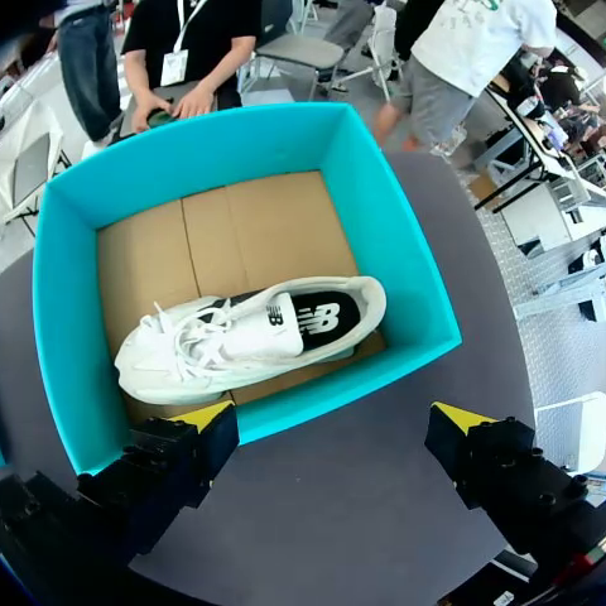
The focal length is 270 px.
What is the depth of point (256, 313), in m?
0.216
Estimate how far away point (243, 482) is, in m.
0.269
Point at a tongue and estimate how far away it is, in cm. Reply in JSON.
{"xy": [267, 333], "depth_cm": 21.1}
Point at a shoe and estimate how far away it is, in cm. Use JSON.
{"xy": [210, 346], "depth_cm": 20.7}
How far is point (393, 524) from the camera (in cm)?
31.0
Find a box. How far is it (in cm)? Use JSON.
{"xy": [179, 160], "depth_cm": 23.4}
